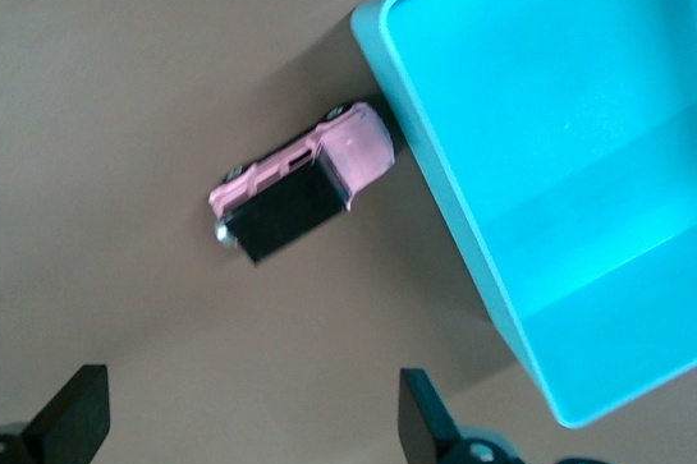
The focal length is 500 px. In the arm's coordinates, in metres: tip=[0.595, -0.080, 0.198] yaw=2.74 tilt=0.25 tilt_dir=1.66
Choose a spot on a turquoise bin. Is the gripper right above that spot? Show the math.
Turquoise bin: pixel (533, 60)
Where the gripper would land: (241, 212)
Error right in the image ≈ 0.214 m
Error up in the image ≈ 0.085 m
Image right, in the arm's axes = (cos(yaw), sin(yaw)) = (cos(2.74), sin(2.74)) = (-0.920, 0.391)
Image up, in the arm's axes = (-sin(yaw), cos(yaw)) = (-0.391, -0.920)
Move = error right × image right + error up × image up = 0.214 × (-0.920, 0.391) + 0.085 × (-0.391, -0.920) = (-0.230, 0.005) m
New position = tip + move = (0.595, -0.080) + (-0.230, 0.005) = (0.365, -0.075) m
Length of the move = √((-0.230)² + 0.005²) = 0.230 m
Lined up (within 0.02 m)? 0.230 ≥ 0.02, so no
